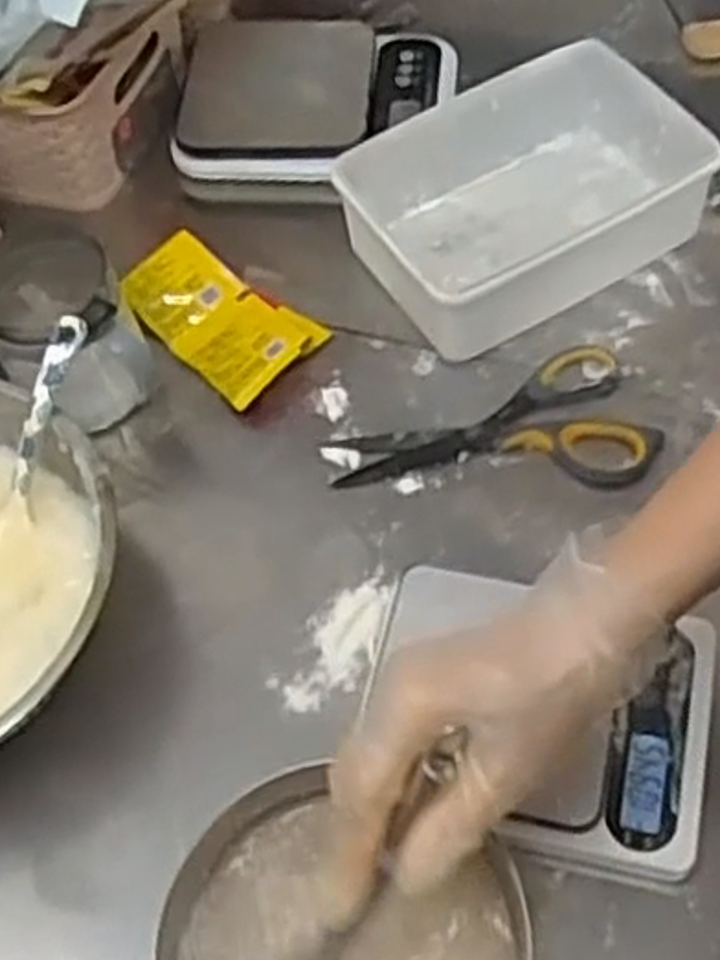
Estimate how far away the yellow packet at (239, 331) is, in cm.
81.0
